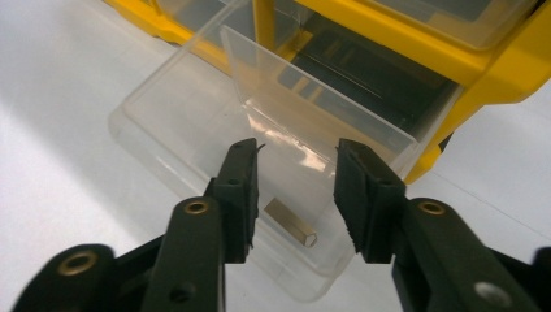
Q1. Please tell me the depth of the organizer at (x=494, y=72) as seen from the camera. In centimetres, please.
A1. The organizer at (x=494, y=72) sits about 10.2 cm away.

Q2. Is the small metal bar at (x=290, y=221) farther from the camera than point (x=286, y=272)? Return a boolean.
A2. true

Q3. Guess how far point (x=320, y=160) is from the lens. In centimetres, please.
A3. Around 22.4 cm.

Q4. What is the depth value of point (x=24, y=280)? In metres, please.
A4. 0.193 m from the camera.

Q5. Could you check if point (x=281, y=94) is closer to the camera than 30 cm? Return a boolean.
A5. true

